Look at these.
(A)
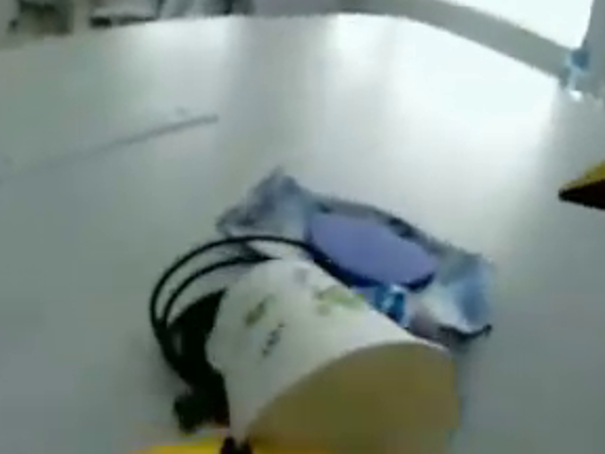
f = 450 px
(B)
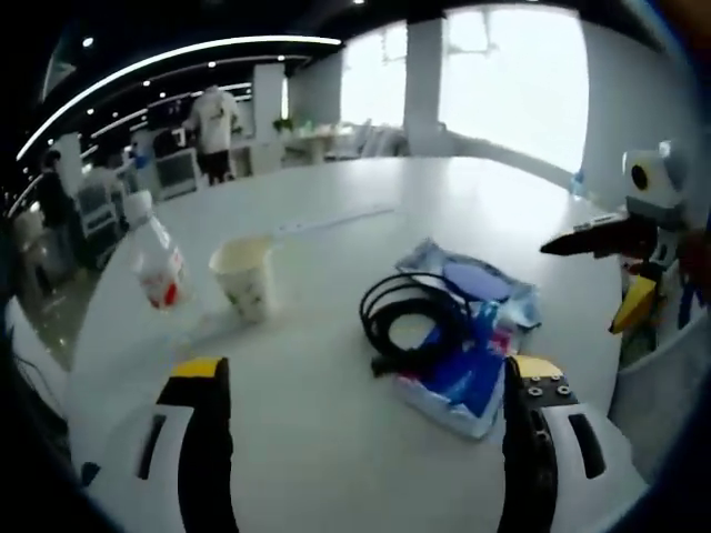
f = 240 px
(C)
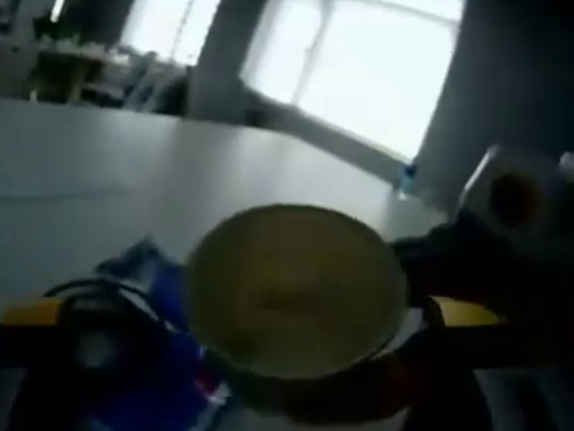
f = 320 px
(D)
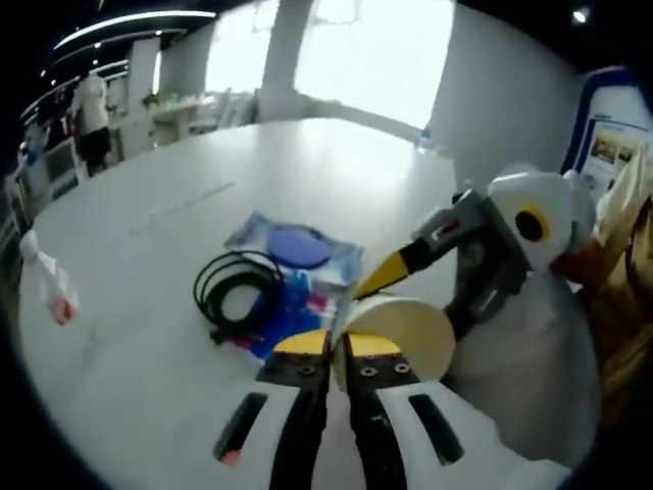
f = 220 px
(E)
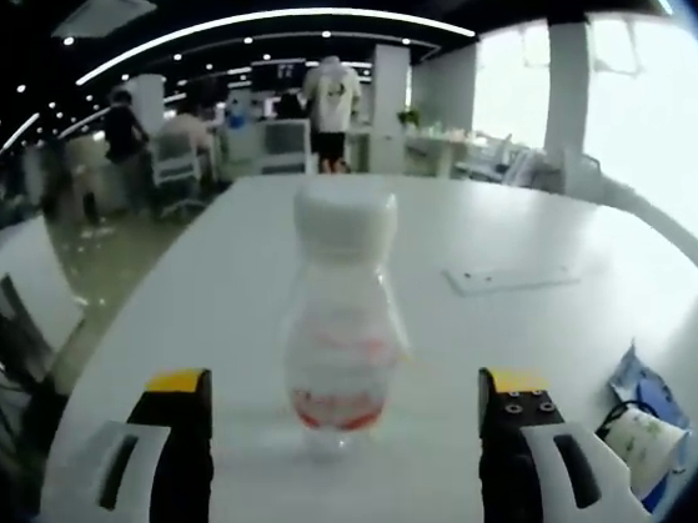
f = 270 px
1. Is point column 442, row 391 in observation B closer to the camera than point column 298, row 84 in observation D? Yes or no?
yes
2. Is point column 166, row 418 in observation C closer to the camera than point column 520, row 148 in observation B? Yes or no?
yes
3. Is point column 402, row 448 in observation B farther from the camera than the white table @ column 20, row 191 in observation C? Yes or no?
no
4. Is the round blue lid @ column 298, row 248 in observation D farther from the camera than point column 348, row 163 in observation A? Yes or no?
no
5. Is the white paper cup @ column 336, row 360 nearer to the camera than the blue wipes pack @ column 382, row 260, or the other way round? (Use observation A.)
the white paper cup
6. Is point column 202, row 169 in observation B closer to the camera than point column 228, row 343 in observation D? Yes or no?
no
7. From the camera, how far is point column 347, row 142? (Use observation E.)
262.4 centimetres
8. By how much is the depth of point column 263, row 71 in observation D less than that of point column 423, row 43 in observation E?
141.1 centimetres
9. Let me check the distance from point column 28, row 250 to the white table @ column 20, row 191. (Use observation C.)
15.0 centimetres
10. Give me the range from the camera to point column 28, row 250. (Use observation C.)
28.7 centimetres
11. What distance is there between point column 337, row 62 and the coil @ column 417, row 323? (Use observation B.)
511.6 centimetres
